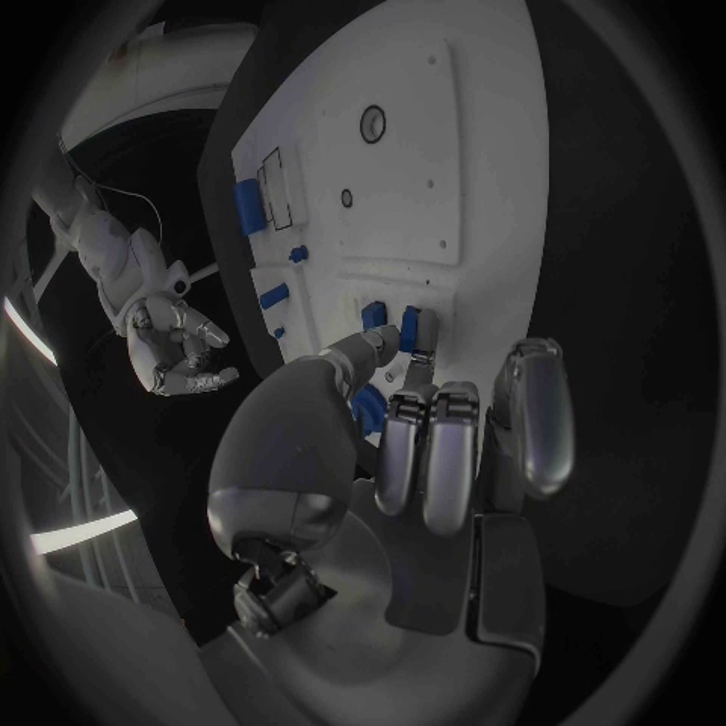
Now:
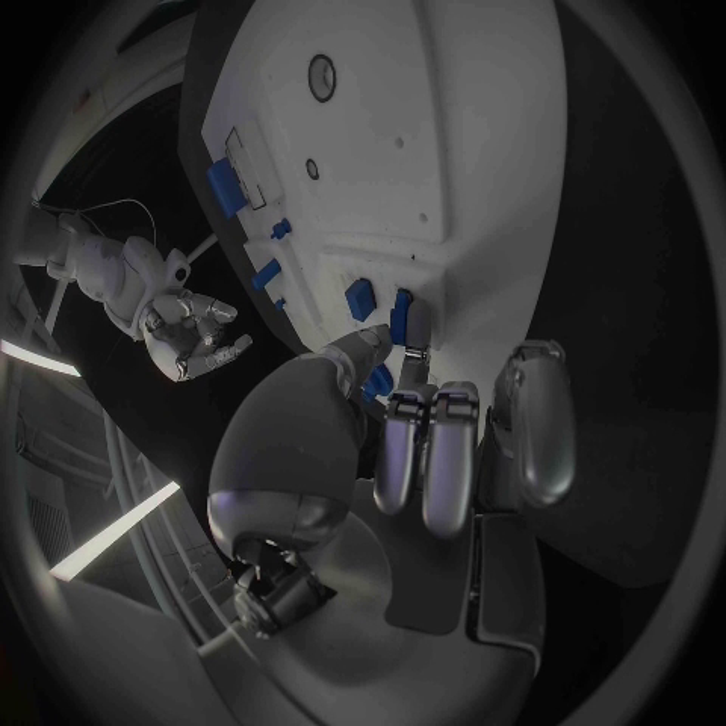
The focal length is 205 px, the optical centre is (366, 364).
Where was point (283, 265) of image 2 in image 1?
[292, 290]
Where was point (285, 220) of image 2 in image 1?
[303, 246]
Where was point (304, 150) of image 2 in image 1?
[343, 181]
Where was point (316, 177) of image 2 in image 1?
[349, 206]
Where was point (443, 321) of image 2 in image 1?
[451, 340]
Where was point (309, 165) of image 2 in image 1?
[344, 194]
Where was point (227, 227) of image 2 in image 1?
[235, 252]
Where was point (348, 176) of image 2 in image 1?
[380, 207]
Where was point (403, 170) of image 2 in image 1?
[430, 205]
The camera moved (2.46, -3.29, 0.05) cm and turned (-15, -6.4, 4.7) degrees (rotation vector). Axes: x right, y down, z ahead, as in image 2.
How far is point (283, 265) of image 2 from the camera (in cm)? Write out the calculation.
Same point in image 1: (292, 290)
Lens distortion: too large to triangulate
Estimated depth ≈ 22.4 cm
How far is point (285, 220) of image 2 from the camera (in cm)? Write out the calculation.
Same point in image 1: (303, 246)
Lens distortion: too large to triangulate
Estimated depth ≈ 18.3 cm
